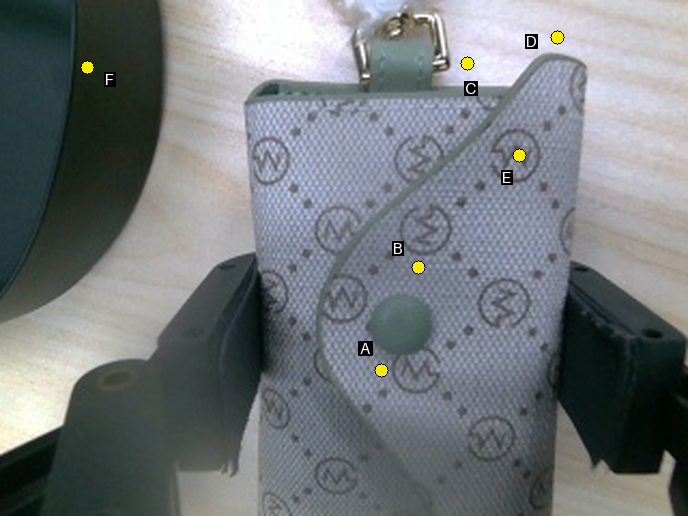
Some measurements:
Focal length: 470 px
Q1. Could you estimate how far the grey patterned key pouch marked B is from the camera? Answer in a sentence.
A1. The depth is 3 in.

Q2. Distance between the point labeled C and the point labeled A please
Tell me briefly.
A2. Close to 3 in.

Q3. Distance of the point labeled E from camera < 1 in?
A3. no

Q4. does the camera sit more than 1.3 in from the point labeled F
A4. yes

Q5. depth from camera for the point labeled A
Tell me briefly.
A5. Roughly 3 in from the viewpoint.

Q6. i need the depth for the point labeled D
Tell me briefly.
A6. Roughly 4 in from the viewpoint.

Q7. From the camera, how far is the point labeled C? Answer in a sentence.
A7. I'd estimate 4 in.

